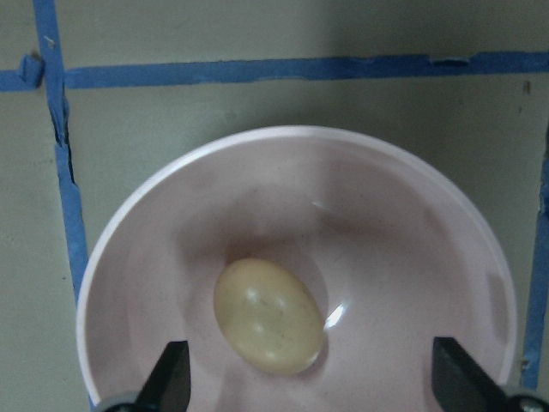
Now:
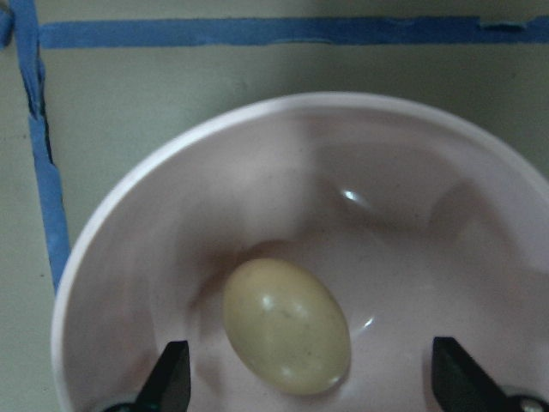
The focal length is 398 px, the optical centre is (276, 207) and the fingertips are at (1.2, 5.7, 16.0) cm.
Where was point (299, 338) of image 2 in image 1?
[280, 326]
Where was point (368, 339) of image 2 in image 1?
[341, 327]
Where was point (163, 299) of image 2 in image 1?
[166, 294]
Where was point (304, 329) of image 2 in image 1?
[284, 318]
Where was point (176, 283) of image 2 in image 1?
[176, 281]
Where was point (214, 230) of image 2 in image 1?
[207, 235]
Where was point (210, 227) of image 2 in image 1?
[205, 233]
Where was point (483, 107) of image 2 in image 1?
[435, 128]
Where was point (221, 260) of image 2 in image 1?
[214, 261]
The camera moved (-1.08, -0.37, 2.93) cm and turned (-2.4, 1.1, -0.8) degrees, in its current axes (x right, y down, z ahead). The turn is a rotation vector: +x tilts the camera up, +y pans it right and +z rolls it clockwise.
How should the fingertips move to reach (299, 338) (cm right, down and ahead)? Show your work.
In image 1: (280, 326)
Lens distortion: small
Corrected for the turn = (280, 326) rotated by (2.4, -1.1, 0.8) degrees = (271, 308)
Parallax in y = 308 - 338 = -30 px
Pixels from centre = 308 - 207 = 101 px
Depth = (focal length * move down - pixels from centre * move ahead) / parallax = (398 * (-0.37) - 101 * 2.93) / (-30) = (-147.26 - 295.93) / (-30) = -443.19 / (-30) = 14.8 cm
Right of the camera = (x - centre x) * depth / focal length = (299 - 276) * 14.8 / 398 = 0.9 cm
Down from the camera = (y - centre y) * depth / focal length = (338 - 207) * 14.8 / 398 = 4.9 cm
From the fingertips = (right, down, depth) - fingertips = (0.9, 4.9, 14.8) - (1.2, 5.7, 16.0) = (-0.3, -0.8, -1.2) cm
Would the fingertips close on that exact spot? maybe
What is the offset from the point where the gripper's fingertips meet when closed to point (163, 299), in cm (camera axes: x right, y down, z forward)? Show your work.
In image 1: (166, 294)
Lens distortion: small
Corrected for the turn = (166, 294) rotated by (2.4, -1.1, 0.8) degrees = (158, 276)
Parallax in y = 276 - 299 = -23 px
Pixels from centre = 276 - 207 = 69 px
Depth = (focal length * move down - pixels from centre * move ahead) / parallax = (398 * (-0.37) - 69 * 2.93) / (-23) = (-147.26 - 202.17) / (-23) = -349.43 / (-23) = 15.2 cm
Right of the camera = (x - centre x) * depth / focal length = (163 - 276) * 15.2 / 398 = -4.3 cm
Down from the camera = (y - centre y) * depth / focal length = (299 - 207) * 15.2 / 398 = 3.5 cm
From the fingertips = (right, down, depth) - fingertips = (-4.3, 3.5, 15.2) - (1.2, 5.7, 16.0) = (-5.5, -2.2, -0.8) cm
Would the fingertips close on that exact spot? no
